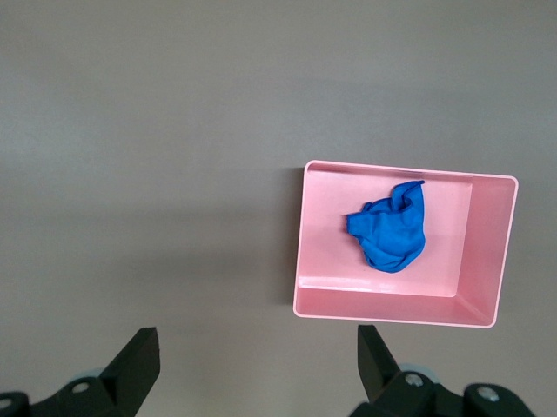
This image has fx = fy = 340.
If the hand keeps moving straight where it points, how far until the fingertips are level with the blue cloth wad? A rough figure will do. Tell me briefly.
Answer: Close to 39 centimeters.
